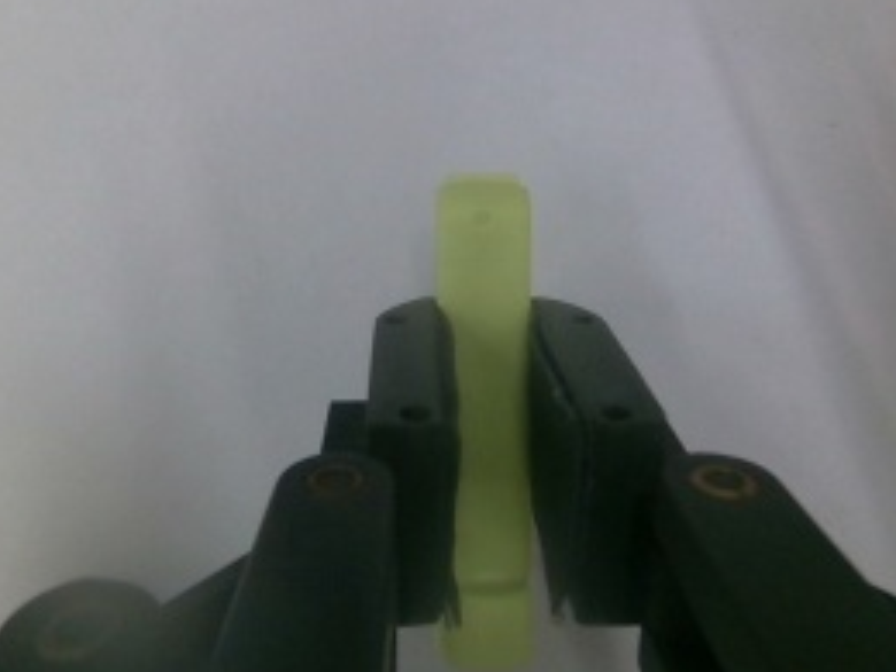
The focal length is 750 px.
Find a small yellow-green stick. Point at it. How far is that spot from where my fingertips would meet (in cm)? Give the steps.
Where the fingertips would meet: at (474, 373), depth: about 11.2 cm
Small yellow-green stick: at (480, 201), depth: about 8.9 cm
Ahead = object depth - fingertip depth = 8.9 - 11.2 = -2.3 cm
Right of the fingertips: about -0.1 cm
Down from the fingertips: about -2.2 cm
Distance = sqrt(ahead^2 + right^2 + down^2) = sqrt((-2.3)^2 + (-0.1)^2 + (-2.2)^2) = 3.2 cm
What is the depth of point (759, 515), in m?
0.065
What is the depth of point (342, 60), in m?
0.151
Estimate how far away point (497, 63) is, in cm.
14.5
